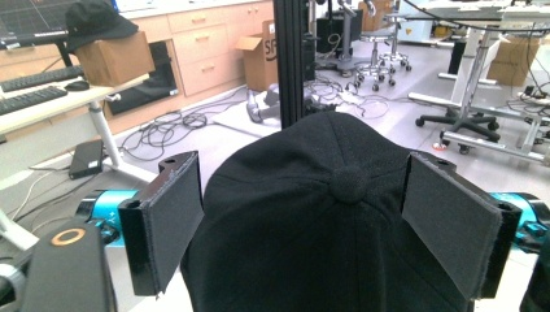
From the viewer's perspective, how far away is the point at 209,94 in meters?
2.82

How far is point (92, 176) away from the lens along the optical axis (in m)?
1.77

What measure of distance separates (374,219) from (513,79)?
345.3 centimetres

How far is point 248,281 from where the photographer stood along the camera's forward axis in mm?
139

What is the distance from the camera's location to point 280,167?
0.15 meters

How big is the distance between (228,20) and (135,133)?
4.558ft

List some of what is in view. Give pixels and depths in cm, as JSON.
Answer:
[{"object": "cap", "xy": [324, 215], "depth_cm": 12.4}]

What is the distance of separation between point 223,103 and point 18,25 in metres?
1.62

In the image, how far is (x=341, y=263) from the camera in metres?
0.12

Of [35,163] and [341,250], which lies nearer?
[341,250]

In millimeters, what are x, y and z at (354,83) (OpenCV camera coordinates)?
(858, -777, 3038)

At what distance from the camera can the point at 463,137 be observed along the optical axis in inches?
69.12

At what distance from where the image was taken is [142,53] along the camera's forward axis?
4.177 feet

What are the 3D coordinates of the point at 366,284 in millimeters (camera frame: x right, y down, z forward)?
(40, 56, 122)

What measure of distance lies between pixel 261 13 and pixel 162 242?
327.6 cm

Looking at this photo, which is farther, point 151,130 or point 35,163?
point 151,130

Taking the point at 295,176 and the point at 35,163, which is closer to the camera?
the point at 295,176

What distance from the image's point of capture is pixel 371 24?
383.9cm
